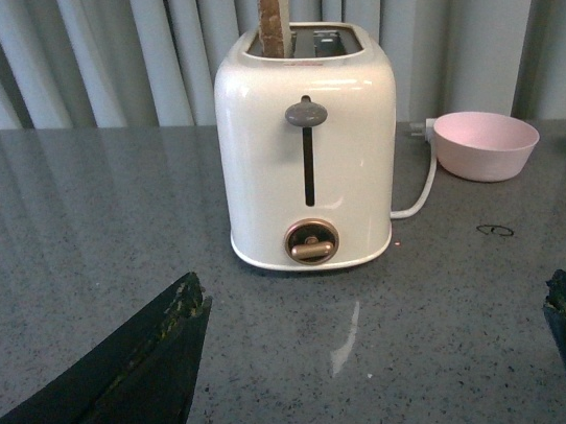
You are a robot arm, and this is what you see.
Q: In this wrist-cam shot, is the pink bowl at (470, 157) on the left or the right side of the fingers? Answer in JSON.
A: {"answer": "right"}
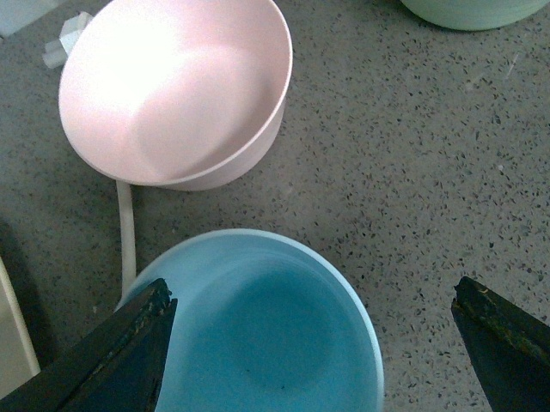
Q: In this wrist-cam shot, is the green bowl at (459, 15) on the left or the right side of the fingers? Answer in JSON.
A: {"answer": "right"}
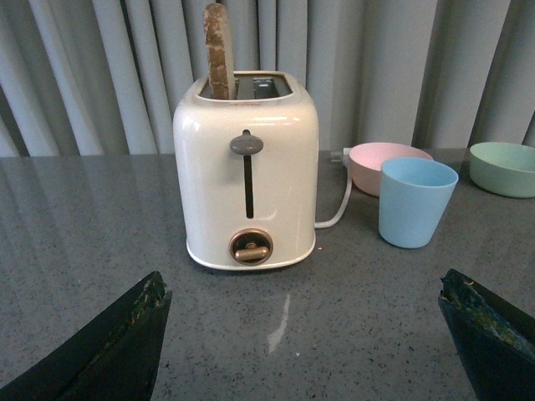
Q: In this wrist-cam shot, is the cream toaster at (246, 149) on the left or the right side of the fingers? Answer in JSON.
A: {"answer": "left"}
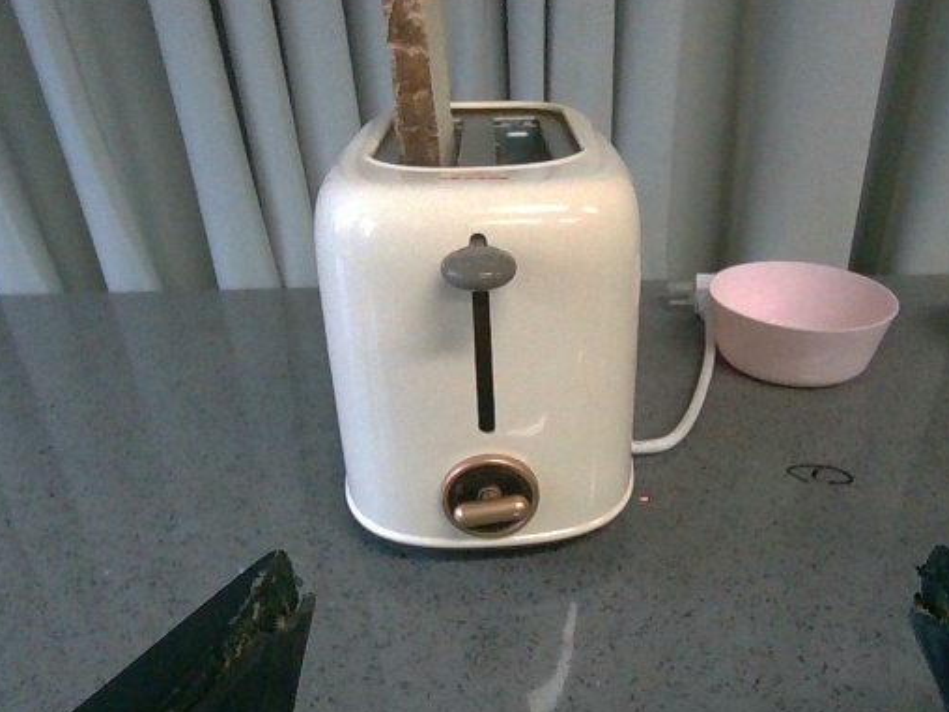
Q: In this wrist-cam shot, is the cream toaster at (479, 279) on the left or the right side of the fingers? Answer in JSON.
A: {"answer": "left"}
